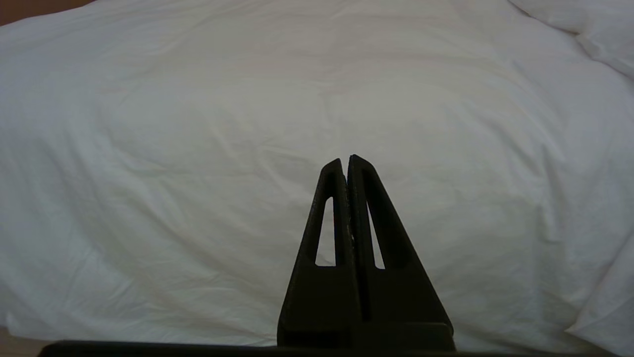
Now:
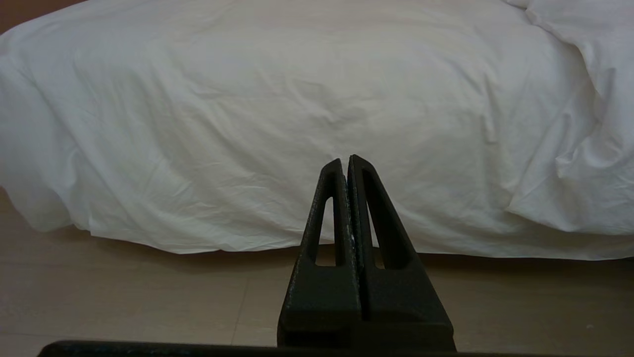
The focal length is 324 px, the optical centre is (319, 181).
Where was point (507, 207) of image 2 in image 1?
[570, 327]
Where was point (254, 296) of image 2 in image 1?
out of view
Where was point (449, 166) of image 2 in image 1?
[488, 271]
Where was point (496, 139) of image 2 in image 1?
[558, 237]
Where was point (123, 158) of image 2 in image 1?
[34, 254]
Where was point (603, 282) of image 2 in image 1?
out of view
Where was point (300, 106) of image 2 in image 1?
[278, 190]
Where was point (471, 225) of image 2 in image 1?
[514, 341]
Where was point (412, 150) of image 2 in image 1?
[438, 252]
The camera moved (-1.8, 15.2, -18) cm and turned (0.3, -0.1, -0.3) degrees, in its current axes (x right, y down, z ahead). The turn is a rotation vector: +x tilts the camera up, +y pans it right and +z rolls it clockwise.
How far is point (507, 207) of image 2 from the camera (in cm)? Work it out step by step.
Same point in image 1: (570, 327)
Lens distortion: small
Corrected for the turn = (570, 327) rotated by (-0.3, 0.1, 0.3) degrees = (571, 331)
Shift in y = 331 − 207 = 124 px
Pixels from centre = 331 − 181 = 150 px
Depth = (focal length × move down − pixels from centre × move ahead) ÷ shift = (324 × 15.2 − 150 × (-18)) ÷ 124 = (4924.8 − (-2700)) ÷ 124 = 7624.8 ÷ 124 = 61.5 cm
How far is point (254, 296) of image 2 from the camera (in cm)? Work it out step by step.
Same point in image 1: out of view, so can't triangulate
Depth by eye ≈ 85.1 cm
